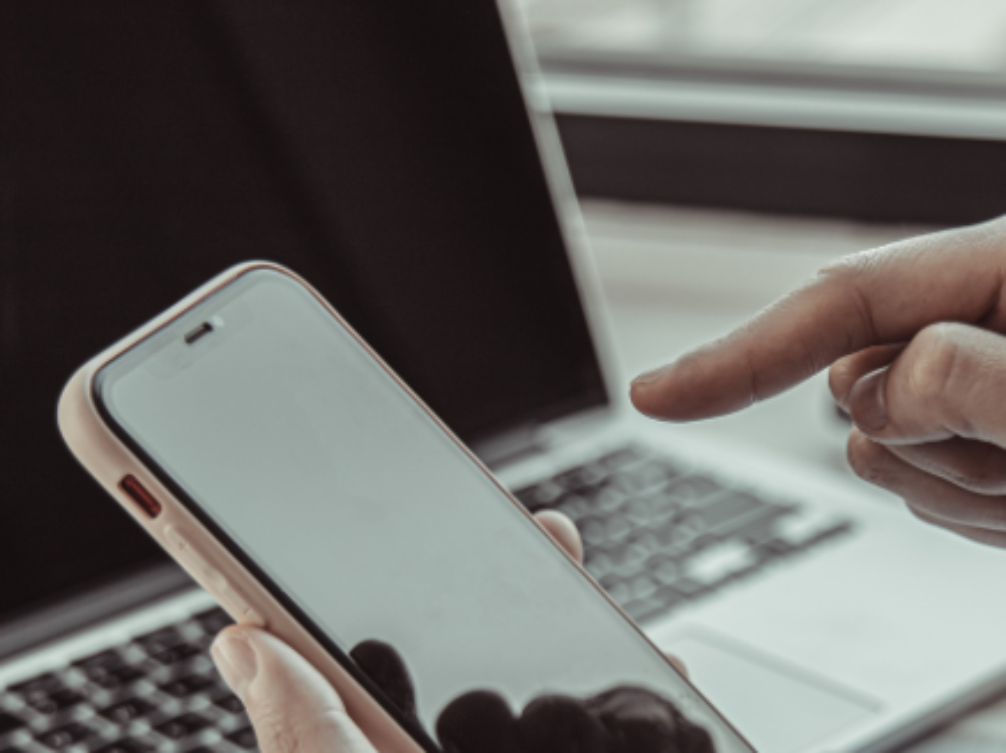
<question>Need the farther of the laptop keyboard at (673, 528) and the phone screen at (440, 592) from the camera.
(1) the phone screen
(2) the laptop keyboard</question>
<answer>2</answer>
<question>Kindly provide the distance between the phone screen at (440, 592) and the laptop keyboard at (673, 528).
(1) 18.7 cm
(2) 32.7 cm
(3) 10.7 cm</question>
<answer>1</answer>
